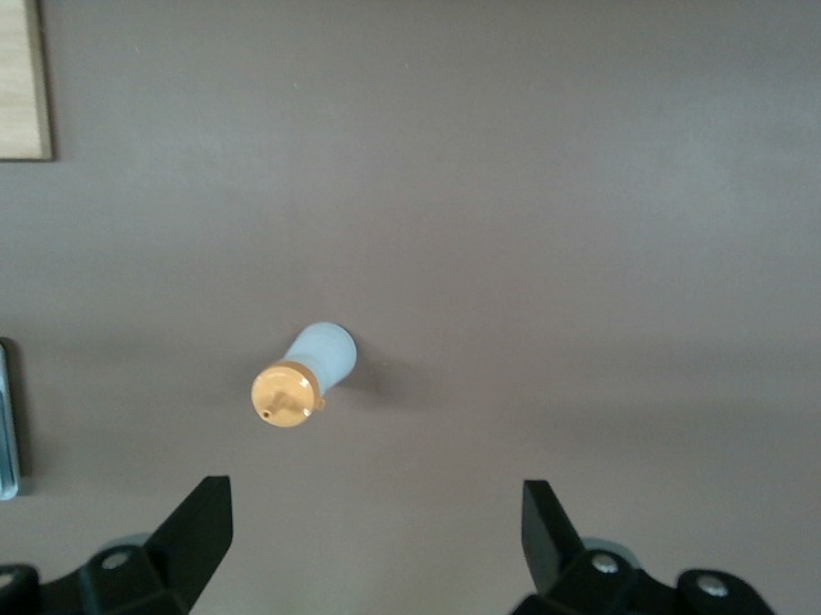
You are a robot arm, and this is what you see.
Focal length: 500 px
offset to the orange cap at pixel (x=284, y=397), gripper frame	left 9 cm; down 4 cm; forward 24 cm
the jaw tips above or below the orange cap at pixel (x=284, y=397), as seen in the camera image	below
